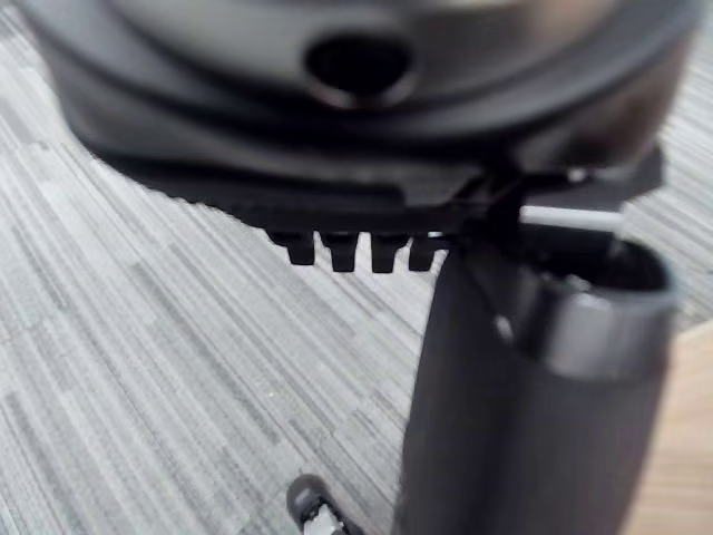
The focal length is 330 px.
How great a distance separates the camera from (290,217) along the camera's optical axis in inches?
2.53

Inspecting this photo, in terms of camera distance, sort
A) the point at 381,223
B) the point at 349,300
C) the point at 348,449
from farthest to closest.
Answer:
the point at 349,300, the point at 348,449, the point at 381,223

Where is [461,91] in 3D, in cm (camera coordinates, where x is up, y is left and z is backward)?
(2.5, -1.1, -4.2)

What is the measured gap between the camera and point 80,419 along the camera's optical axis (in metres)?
0.49

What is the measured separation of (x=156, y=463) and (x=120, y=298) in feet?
0.94

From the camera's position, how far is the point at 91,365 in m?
0.52

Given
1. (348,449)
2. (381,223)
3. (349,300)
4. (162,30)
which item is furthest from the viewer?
(349,300)

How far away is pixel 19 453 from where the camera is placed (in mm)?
456

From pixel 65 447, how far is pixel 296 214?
63.1 cm

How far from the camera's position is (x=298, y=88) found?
0.135 ft

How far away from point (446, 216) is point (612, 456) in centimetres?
4.2

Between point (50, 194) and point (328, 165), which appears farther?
point (50, 194)

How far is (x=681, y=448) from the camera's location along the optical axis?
0.29 metres

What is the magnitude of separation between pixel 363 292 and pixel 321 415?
9.30 inches

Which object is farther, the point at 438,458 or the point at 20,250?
the point at 20,250

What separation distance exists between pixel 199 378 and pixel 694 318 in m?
1.00

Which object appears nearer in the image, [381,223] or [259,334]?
[381,223]

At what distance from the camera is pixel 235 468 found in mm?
484

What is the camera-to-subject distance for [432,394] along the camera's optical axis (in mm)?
64

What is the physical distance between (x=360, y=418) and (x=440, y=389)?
1.681 feet

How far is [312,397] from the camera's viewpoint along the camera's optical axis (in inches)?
21.35

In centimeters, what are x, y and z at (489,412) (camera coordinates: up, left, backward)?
(-1.9, -1.8, -5.1)

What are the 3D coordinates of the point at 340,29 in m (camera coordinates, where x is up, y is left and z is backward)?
(0.029, 0.003, -0.037)
